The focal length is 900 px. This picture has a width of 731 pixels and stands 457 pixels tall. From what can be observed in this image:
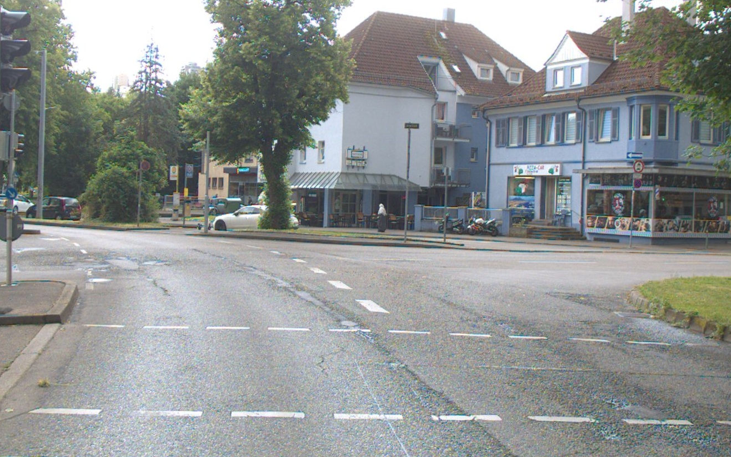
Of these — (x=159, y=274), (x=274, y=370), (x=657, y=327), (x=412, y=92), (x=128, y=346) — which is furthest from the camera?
(x=412, y=92)

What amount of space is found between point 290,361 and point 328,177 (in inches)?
1957

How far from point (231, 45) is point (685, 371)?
93.8 feet

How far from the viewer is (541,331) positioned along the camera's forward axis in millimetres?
11083

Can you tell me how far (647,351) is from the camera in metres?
9.82

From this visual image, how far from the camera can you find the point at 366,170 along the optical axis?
57.2 meters

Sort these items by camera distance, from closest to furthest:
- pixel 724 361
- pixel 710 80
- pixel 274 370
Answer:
pixel 274 370
pixel 724 361
pixel 710 80

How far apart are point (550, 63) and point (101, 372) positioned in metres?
46.2

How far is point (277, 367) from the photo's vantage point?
26.2 feet

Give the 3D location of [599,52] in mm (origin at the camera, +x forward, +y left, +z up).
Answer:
(49258, -12777, 9194)

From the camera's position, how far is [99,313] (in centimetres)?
1125

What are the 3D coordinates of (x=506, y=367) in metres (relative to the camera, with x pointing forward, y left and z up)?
(8.48, -1.32, -1.23)

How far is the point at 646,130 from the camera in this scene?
50615 mm

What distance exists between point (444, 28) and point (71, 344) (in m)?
59.4

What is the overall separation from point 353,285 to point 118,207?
29.5 metres

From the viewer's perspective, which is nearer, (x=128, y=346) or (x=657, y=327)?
(x=128, y=346)

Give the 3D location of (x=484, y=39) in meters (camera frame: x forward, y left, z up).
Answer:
(66.70, -8.87, 13.43)

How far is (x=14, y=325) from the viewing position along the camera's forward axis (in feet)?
32.7

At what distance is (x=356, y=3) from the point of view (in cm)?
3508

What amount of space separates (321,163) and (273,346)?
50.0 m

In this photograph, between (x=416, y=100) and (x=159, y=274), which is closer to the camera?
(x=159, y=274)

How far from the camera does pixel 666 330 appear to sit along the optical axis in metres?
11.8

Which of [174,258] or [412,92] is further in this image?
[412,92]
